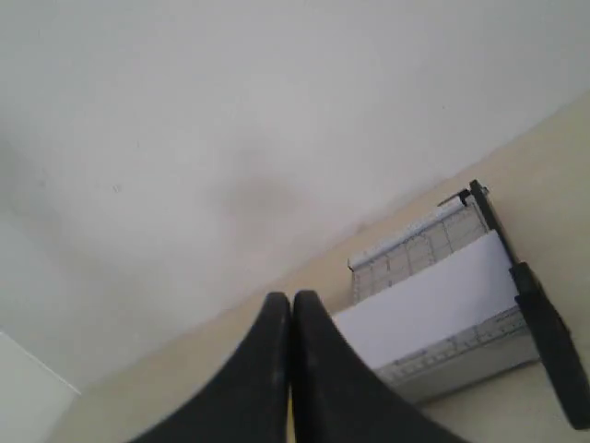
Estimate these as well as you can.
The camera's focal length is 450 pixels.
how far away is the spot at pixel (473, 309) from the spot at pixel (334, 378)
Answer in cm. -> 36.6
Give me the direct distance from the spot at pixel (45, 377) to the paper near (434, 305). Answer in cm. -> 93.6
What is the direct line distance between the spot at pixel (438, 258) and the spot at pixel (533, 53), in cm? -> 30.0
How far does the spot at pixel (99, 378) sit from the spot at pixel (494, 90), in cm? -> 101.1
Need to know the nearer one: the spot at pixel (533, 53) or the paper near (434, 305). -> paper near (434, 305)
